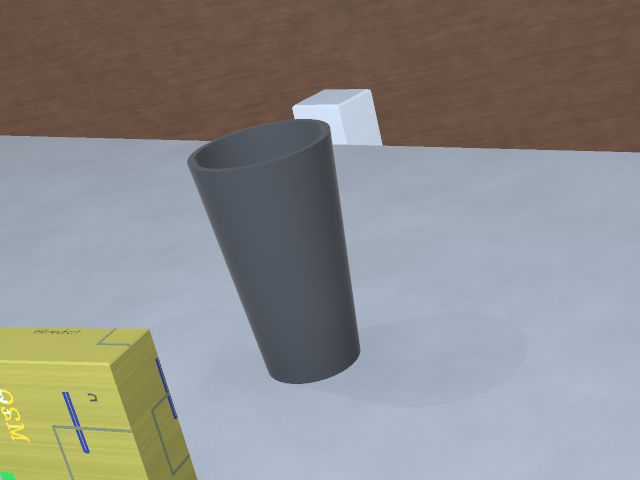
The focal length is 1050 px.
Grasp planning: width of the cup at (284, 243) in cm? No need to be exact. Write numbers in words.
Five centimetres
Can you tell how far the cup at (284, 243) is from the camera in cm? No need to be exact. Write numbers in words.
Forty-six centimetres
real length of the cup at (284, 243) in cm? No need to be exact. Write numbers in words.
Twelve centimetres
